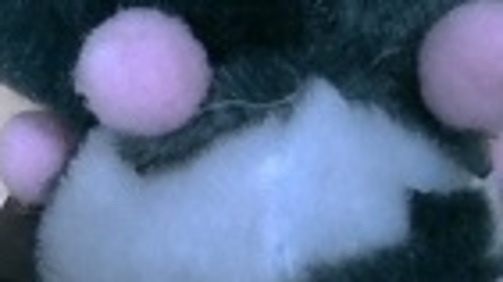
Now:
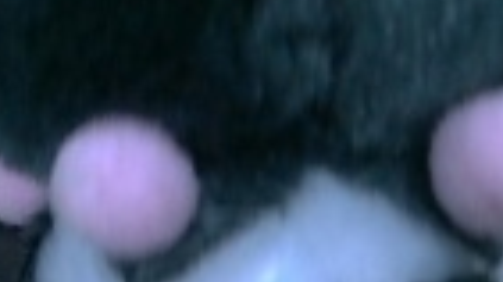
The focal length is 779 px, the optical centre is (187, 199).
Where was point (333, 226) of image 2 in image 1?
moved
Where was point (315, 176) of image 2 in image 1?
moved
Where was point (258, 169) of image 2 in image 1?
moved
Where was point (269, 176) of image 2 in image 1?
moved
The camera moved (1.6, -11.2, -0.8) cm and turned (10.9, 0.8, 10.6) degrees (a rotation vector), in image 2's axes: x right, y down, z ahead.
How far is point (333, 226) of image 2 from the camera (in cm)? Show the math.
Same point in image 1: it moved, so can't triangulate
Depth ≈ 6.7 cm
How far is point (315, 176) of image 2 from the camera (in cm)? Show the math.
Same point in image 1: it moved, so can't triangulate
Depth ≈ 6.7 cm
